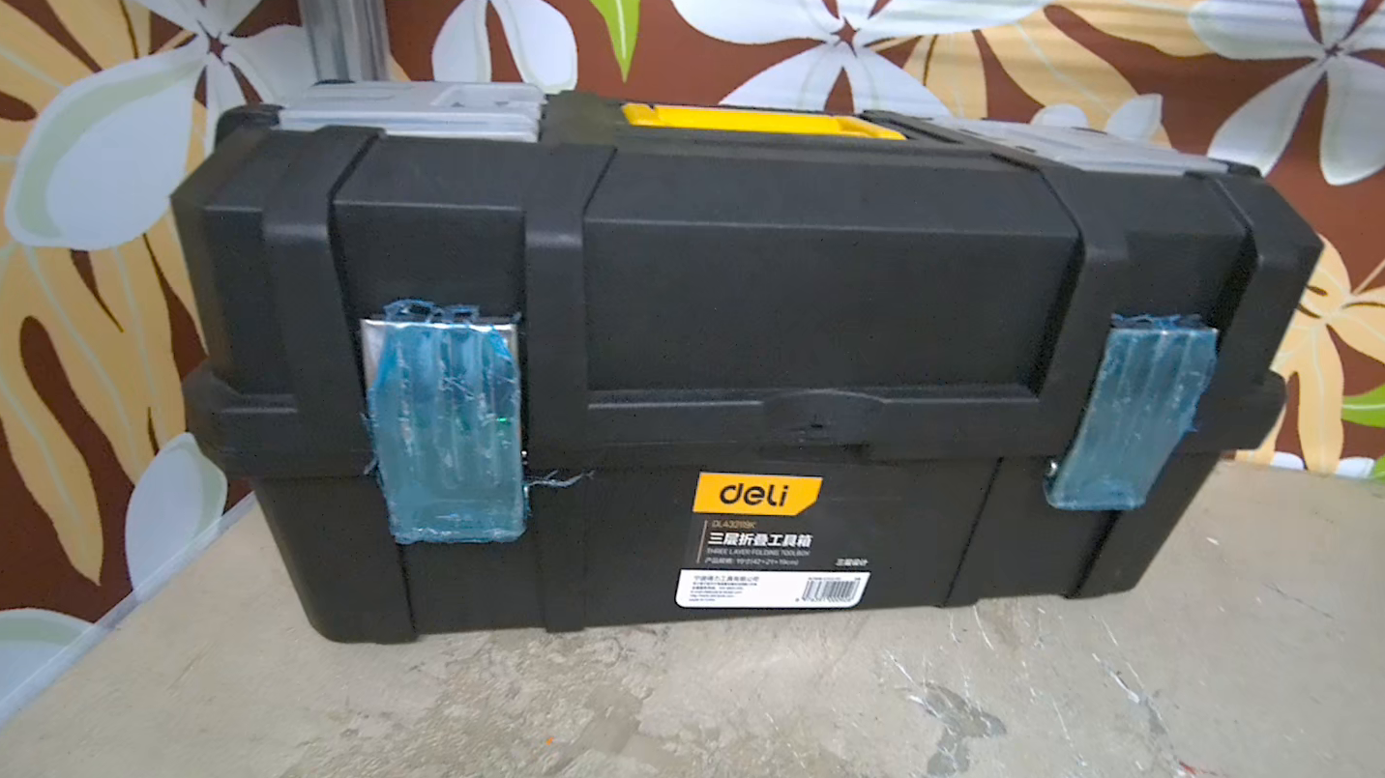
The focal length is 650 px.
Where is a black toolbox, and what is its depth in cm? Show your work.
Location: (821, 317)
Edge pixels: (191, 375), (1292, 310)
Apparent size = sqrt((1292 - 191)^2 + (375 - 310)^2) = 1103 px
True size: about 38.5 cm
Depth = focal length * true size / apparent size = 650 * 38.5 / 1103 = 22.7 cm
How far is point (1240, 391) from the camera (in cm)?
25.3
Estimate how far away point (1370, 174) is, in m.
0.399
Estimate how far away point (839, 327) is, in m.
0.221
